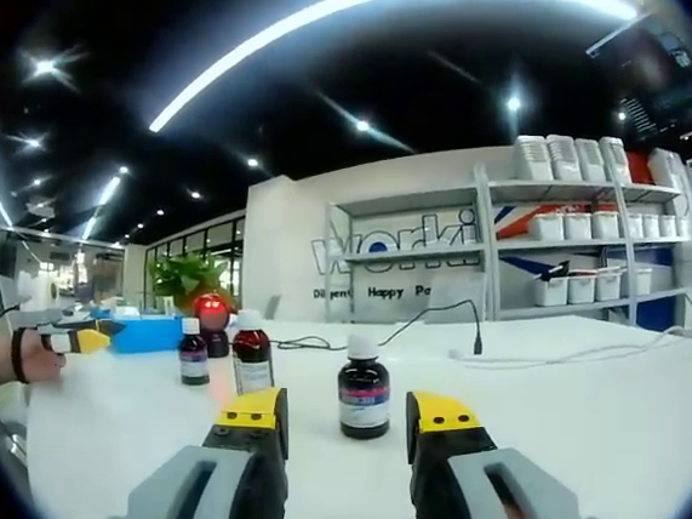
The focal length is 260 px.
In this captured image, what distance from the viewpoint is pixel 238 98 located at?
6.802 ft

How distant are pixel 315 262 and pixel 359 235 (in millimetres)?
623

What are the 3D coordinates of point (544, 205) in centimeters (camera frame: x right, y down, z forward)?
(202.2, -58.0, 201.5)

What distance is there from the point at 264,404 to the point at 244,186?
431.3cm

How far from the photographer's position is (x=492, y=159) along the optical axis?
2356mm

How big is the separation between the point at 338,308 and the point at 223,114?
258.6 cm

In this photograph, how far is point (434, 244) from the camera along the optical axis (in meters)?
2.604

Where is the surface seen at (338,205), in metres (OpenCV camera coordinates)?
(-0.075, -0.551, 2.590)

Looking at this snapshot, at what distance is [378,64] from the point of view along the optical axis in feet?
5.634

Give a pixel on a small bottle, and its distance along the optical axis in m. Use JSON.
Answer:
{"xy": [194, 352], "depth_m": 0.308}

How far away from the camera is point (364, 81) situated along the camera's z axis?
194.5cm

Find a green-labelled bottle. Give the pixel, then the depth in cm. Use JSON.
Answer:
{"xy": [251, 357], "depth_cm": 25.8}

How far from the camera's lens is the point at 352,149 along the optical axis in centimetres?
303.5

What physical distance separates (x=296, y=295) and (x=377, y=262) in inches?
43.60

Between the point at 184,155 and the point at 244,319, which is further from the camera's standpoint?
the point at 184,155

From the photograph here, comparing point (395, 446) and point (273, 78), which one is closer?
point (395, 446)

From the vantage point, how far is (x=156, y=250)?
5.608 m

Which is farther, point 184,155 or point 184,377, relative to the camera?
point 184,155

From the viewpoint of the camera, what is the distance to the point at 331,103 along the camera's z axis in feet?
7.432
